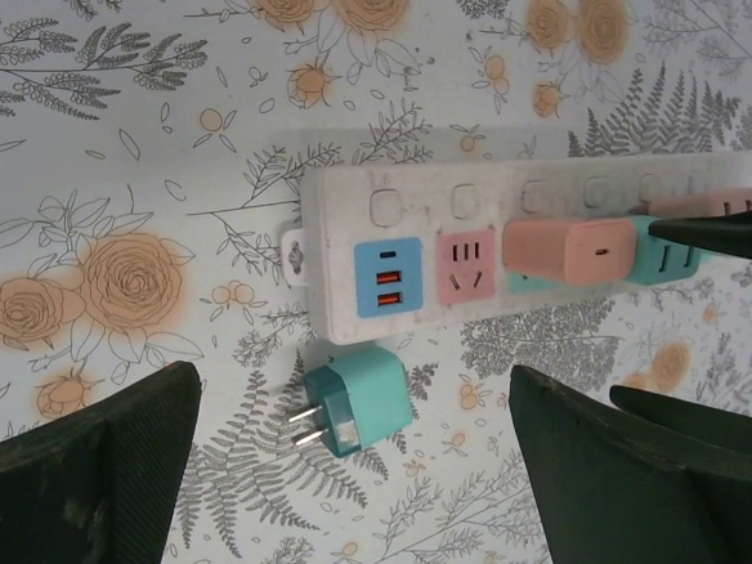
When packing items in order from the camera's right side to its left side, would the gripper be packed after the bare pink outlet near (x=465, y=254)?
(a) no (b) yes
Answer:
(b)
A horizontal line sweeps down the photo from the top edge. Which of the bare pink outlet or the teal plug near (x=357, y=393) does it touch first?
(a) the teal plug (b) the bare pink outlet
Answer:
(b)
